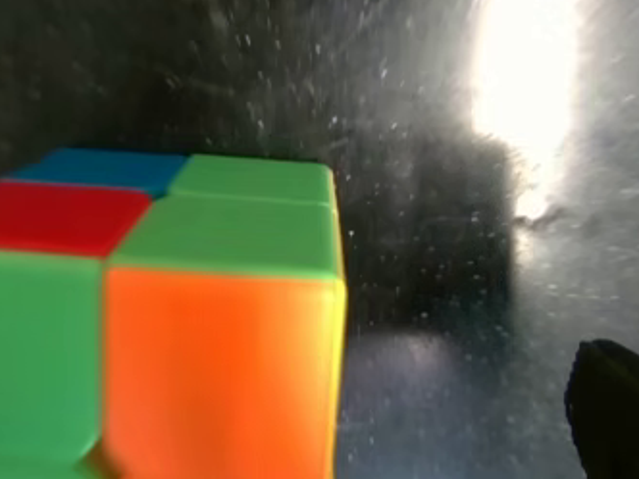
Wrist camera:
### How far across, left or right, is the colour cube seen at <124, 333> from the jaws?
Left: 17 mm

